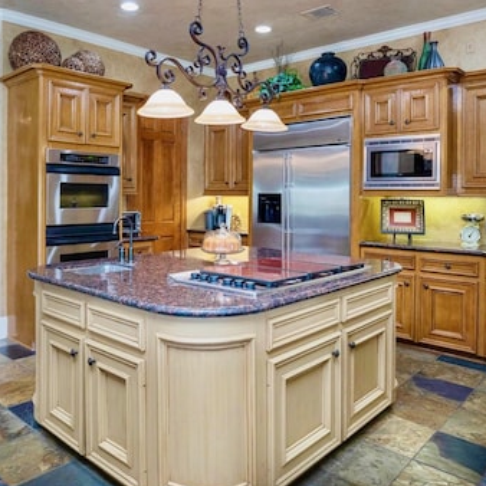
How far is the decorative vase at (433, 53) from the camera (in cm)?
432.8
